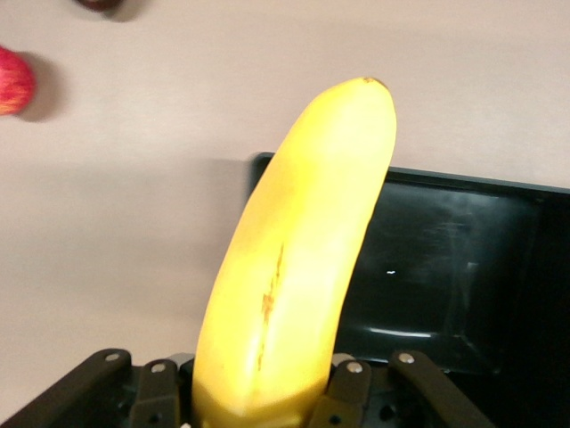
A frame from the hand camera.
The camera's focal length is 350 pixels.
1. What is the distance between the camera and the surface at (x=498, y=366)?
40.9 cm.
2. How far off is the surface at (x=518, y=53) from the surface at (x=222, y=83)?
31.3 cm.
3. the depth at the surface at (x=223, y=187)?
39.2 cm.
4. i need the depth for the surface at (x=222, y=83)
37.3 cm.
5. Which one is less deep in the scene, the surface at (x=246, y=283) or the surface at (x=61, y=228)?
The surface at (x=246, y=283).
